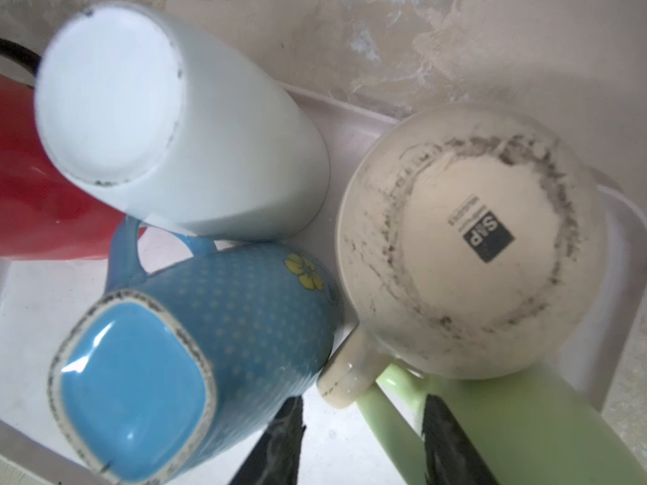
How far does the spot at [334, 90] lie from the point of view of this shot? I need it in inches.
7.7 in
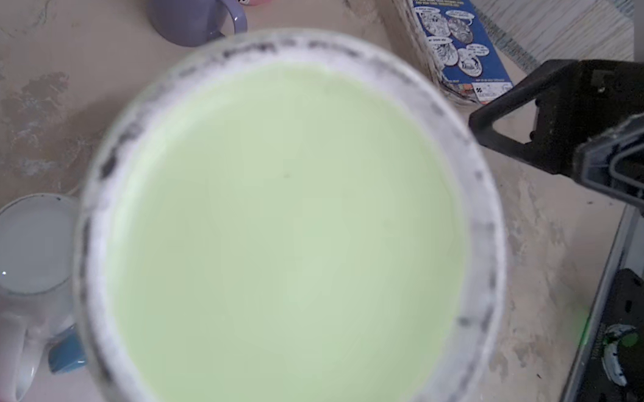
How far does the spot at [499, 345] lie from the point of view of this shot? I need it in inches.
15.9 in
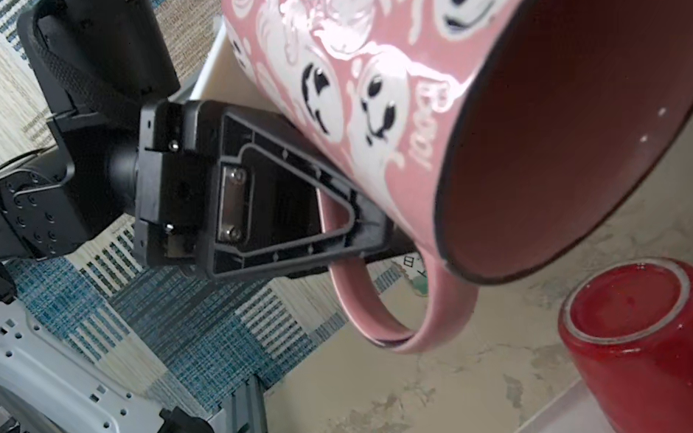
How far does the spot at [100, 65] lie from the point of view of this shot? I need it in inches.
10.0 in
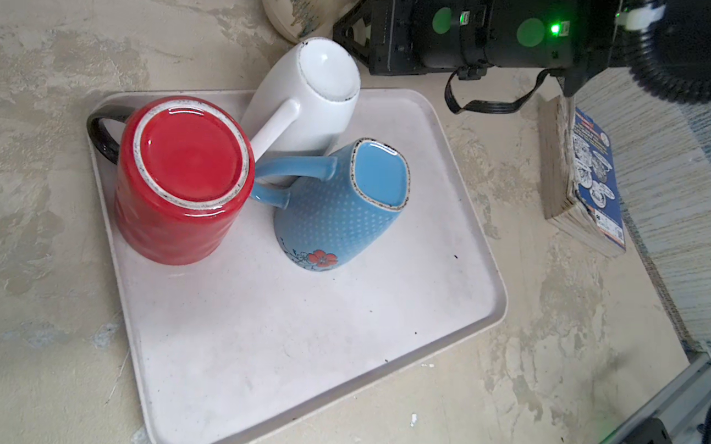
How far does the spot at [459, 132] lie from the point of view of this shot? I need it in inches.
19.0 in
